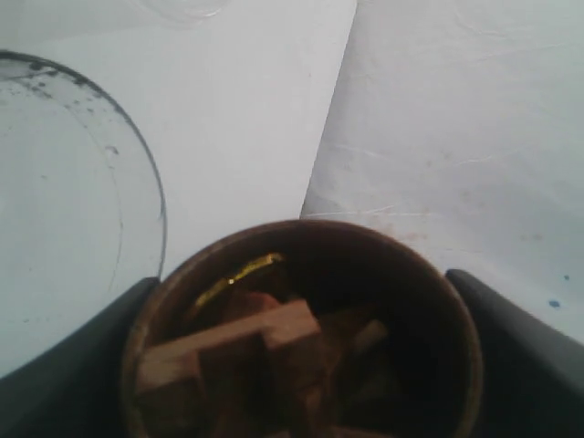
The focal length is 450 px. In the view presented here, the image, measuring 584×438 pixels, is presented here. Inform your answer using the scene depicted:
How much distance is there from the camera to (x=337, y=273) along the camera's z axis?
0.13 meters

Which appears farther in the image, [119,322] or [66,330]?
[66,330]

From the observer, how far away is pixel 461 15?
3.054 ft

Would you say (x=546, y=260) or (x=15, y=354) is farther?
(x=546, y=260)

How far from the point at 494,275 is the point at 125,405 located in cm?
61.7

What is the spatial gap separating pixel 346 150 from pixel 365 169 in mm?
62

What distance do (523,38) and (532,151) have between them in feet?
0.87

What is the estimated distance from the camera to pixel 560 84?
2.466 ft

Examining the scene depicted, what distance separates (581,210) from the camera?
2.044 feet

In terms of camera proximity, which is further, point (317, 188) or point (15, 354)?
point (317, 188)

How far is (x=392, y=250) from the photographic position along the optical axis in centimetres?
11.6

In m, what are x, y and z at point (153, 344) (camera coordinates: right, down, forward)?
(-0.029, 0.031, 0.095)

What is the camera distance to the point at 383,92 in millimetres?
883

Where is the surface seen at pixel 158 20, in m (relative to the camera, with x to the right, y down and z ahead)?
(-0.116, -0.155, 0.394)

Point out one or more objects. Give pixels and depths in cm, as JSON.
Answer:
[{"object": "wooden cup", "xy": [302, 274], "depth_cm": 12.8}]

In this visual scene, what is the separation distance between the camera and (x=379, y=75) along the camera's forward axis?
91.5cm

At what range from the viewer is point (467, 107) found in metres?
0.79

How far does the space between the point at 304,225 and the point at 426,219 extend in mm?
611
